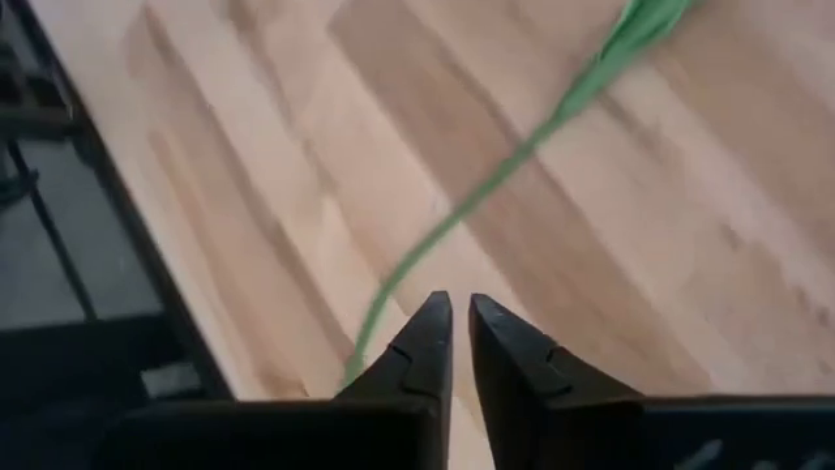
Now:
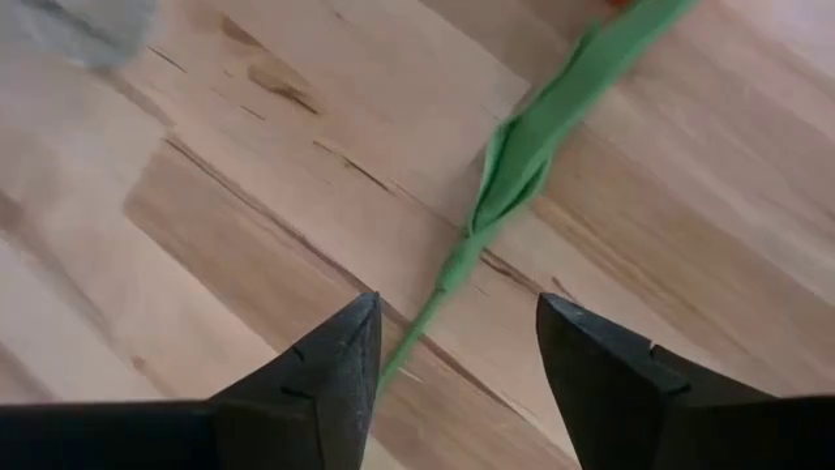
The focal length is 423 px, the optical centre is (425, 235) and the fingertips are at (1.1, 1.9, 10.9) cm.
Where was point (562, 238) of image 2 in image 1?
[673, 91]
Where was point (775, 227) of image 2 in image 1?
out of view
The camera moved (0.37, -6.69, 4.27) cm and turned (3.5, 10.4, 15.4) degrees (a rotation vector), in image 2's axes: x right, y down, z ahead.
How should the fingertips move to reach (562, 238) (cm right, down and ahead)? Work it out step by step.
In image 1: (673, 91)
Lens distortion: small
Corrected for the turn = (673, 91) rotated by (-3.5, -10.4, -15.4) degrees = (538, 84)
Shift in y = 84 - 238 = -154 px
Pixels from centre = 84 - 235 = -151 px
Depth = (focal length · move down - pixels from centre · move ahead) / shift = (423 · (-6.69) - (-151) · 4.27) / (-154) = (-2829.87 - (-644.77)) / (-154) = -2185.1 / (-154) = 14.2 cm
Right of the camera = (x - centre x) · depth / focal length = (562 - 425) · 14.2 / 423 = 4.6 cm
Down from the camera = (y - centre y) · depth / focal length = (238 - 235) · 14.2 / 423 = 0.1 cm
Offset = (right, down, depth) - fingertips = (4.6, 0.1, 14.2) - (1.1, 1.9, 10.9) = (3.5, -1.8, 3.3) cm
Would closing now pinch that exact spot? no
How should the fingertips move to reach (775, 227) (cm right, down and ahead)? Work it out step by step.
In image 1: out of view, so can't triangulate
Depth ≈ 12.5 cm
Right of the camera ≈ 10.5 cm
Down from the camera ≈ -0.2 cm
Offset = (right, down, depth) - fingertips = (10.5, -0.2, 12.5) - (1.1, 1.9, 10.9) = (9.4, -2.1, 1.6) cm
Would closing now pinch that exact spot? no
